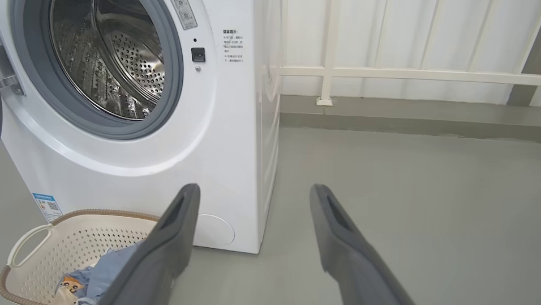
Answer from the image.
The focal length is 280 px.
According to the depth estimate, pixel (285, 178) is thirty-six inches from the camera.
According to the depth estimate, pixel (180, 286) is twenty-three inches from the camera.
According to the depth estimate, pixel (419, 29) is forty-five inches from the camera.
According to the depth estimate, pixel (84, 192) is twenty-four inches from the camera.
